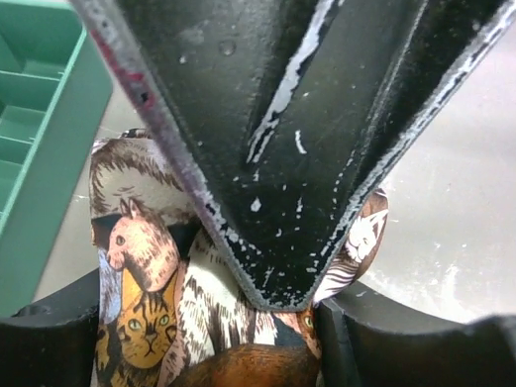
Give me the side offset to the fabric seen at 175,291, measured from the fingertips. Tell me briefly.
Should be 0.010 metres left.

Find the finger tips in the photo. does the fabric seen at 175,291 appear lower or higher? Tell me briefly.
In the photo, the fabric seen at 175,291 appears lower than the finger tips.

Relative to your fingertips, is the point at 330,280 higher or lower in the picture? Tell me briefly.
In the picture, the point at 330,280 appears lower than the fingertips.

